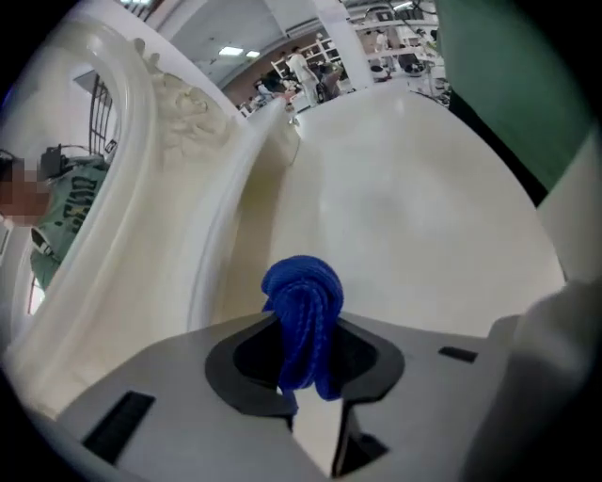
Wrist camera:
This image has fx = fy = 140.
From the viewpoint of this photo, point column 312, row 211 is 0.177 metres away.
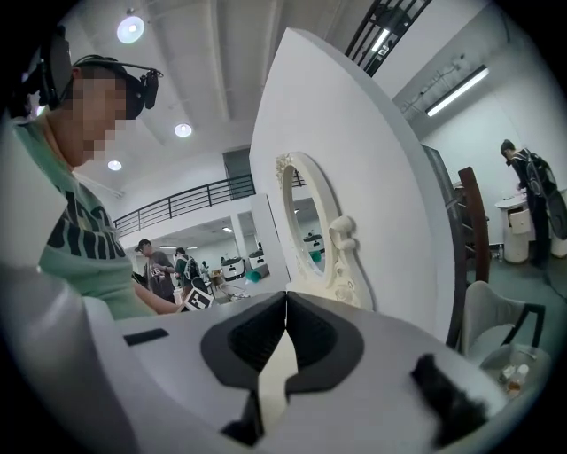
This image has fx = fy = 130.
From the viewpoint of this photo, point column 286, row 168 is 0.670 metres away.
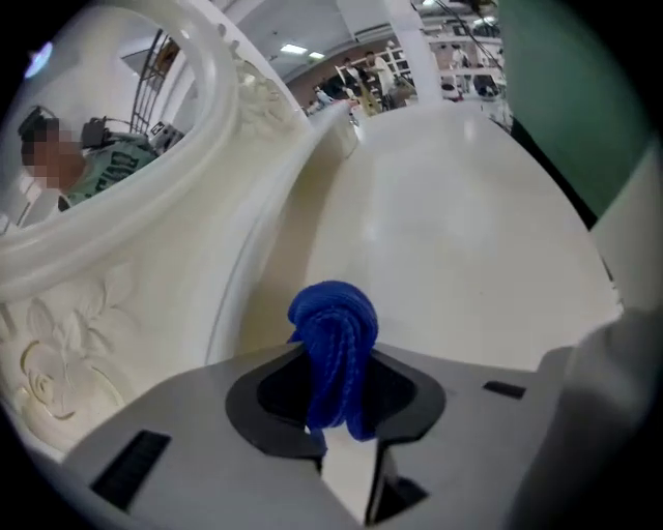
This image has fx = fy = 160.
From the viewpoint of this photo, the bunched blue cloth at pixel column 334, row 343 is 0.086 metres away.
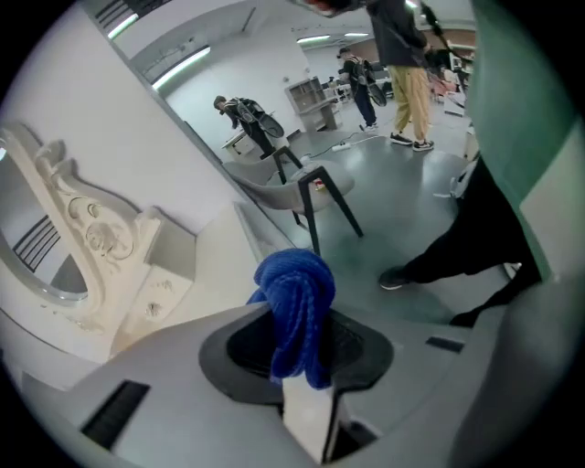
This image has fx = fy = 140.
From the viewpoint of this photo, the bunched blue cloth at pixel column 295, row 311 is 0.085 metres away.
